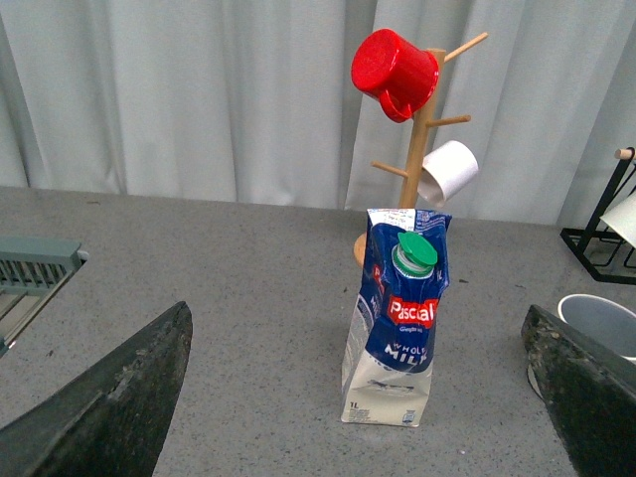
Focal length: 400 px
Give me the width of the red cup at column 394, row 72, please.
About 6.5 cm
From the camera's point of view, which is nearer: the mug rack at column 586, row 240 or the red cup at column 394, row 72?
The red cup
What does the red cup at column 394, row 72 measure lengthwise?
About 9.2 cm
